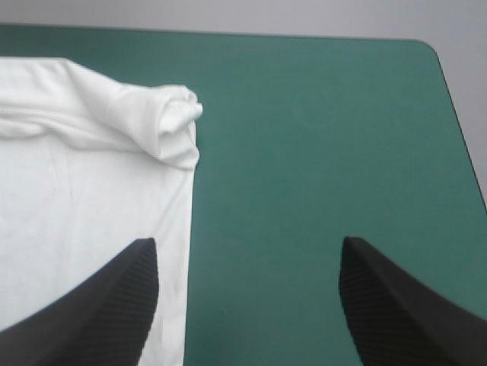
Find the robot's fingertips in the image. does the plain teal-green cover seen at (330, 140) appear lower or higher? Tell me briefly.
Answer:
In the image, the plain teal-green cover seen at (330, 140) appears higher than the robot's fingertips.
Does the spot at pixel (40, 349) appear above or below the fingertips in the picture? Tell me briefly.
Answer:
The spot at pixel (40, 349) appears below the fingertips in the picture.
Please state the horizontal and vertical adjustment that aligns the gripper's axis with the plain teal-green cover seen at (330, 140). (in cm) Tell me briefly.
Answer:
Go 11.5 cm to the right and 7.4 cm down.
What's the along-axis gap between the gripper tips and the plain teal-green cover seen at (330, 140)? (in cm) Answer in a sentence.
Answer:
The plain teal-green cover seen at (330, 140) lies ahead of the gripper tips, along the gripper axis, by 37.9 cm.
